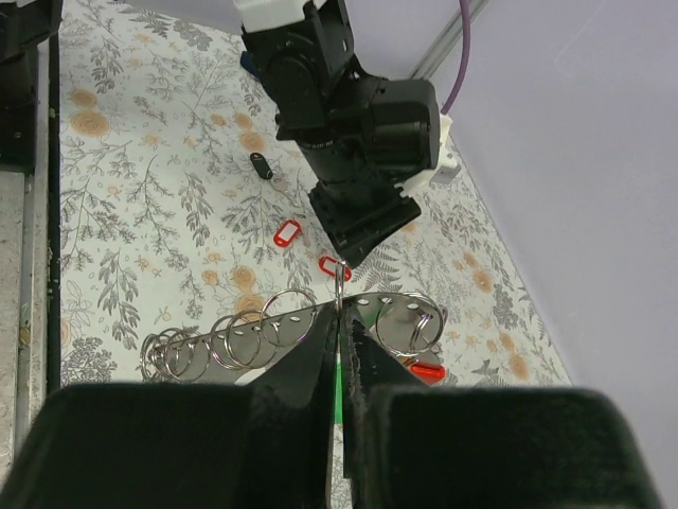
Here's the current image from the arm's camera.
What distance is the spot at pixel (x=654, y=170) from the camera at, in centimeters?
60.4 centimeters.
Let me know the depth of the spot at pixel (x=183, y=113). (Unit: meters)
I'd estimate 0.560 meters.
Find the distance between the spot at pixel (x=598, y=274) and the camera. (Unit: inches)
Estimated at 26.5 inches.
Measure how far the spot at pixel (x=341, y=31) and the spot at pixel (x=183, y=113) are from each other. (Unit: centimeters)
33.3 centimeters
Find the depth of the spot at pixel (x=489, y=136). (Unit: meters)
Maybe 0.842 meters.
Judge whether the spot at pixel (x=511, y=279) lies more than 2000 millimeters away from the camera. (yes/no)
No
